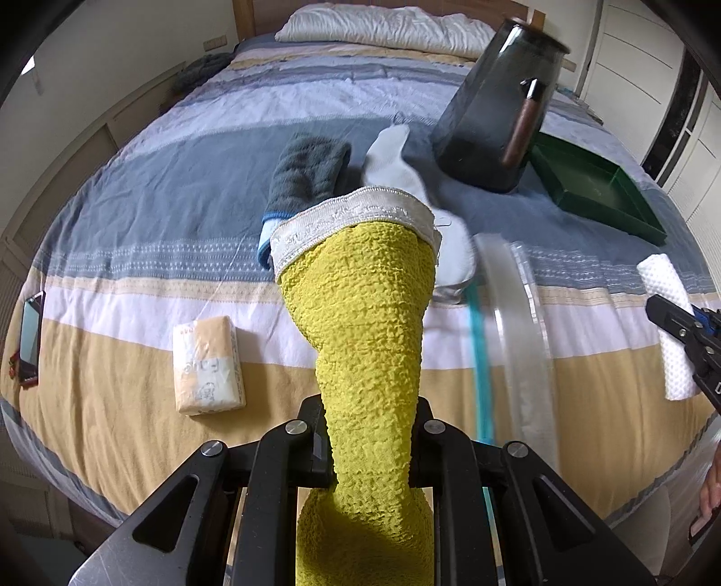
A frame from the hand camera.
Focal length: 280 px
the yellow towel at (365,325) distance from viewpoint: 3.1 in
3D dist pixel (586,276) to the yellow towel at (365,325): 11.8 in
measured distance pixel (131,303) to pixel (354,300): 11.1 in
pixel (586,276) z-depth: 9.3 in
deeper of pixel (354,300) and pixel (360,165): pixel (360,165)
